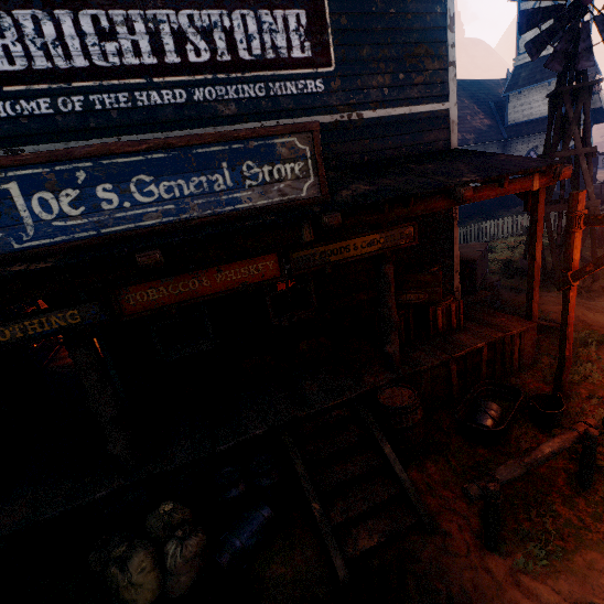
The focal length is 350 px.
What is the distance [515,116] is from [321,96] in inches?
1055

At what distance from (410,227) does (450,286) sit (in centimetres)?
364

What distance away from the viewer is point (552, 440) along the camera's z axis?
3.84 m

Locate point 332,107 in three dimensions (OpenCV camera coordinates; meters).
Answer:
(0.54, -3.31, 6.19)

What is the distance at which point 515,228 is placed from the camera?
1779 cm

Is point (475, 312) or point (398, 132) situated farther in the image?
point (475, 312)

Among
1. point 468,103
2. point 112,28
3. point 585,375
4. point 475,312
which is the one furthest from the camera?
point 468,103

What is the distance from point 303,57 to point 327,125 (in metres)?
1.02

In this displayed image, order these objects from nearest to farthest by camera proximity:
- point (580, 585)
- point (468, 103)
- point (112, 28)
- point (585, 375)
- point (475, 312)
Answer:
1. point (580, 585)
2. point (112, 28)
3. point (585, 375)
4. point (475, 312)
5. point (468, 103)

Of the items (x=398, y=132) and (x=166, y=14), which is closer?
(x=166, y=14)

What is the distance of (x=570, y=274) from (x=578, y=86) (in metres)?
7.26

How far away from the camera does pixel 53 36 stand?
479 centimetres

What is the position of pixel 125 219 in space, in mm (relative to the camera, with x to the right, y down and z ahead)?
(-1780, -820, 3709)

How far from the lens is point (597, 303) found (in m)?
8.77

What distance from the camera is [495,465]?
15.2ft

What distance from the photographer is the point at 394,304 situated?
5319mm

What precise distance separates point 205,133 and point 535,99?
96.6 ft

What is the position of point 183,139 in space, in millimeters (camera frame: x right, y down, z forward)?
(-1184, -1630, 3714)

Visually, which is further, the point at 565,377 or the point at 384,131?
the point at 384,131

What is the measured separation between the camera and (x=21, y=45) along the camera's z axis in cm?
470

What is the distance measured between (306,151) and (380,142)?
10.0 ft

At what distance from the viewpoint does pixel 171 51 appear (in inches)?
206

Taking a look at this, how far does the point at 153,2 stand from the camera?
5056mm
